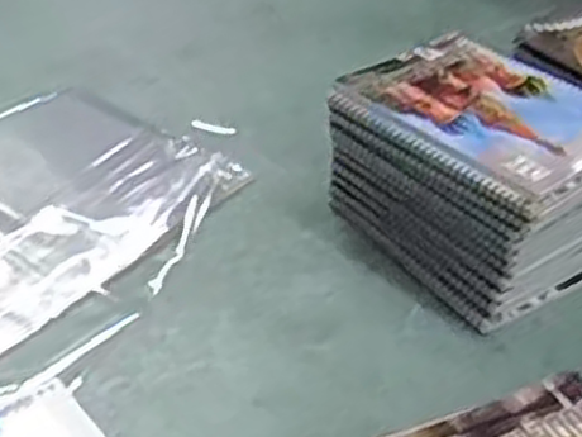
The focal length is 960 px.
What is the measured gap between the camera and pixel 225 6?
1173 mm

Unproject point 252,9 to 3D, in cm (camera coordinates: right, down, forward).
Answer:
(-4.5, -25.6, 119.7)

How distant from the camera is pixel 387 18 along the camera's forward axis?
1251 mm

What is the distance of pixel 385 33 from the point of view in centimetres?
122.3

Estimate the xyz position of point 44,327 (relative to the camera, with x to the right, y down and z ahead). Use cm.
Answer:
(-17.2, 7.7, 70.2)

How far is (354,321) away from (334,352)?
0.117 feet

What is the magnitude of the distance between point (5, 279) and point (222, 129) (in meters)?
0.245

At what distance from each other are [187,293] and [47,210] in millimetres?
133

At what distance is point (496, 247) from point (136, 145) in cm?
35.8

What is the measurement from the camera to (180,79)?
0.993 meters

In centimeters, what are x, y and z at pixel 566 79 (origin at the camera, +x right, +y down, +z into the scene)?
(22.3, -11.3, 76.4)

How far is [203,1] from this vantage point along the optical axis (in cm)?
117.3

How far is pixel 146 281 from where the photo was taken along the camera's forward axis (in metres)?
0.738

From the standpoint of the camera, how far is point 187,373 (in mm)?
665

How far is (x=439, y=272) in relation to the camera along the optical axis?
0.738 m

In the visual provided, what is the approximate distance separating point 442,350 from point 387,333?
0.137 feet

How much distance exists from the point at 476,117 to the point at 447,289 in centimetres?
13.4

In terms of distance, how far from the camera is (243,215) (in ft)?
2.653

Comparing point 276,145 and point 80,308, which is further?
point 276,145
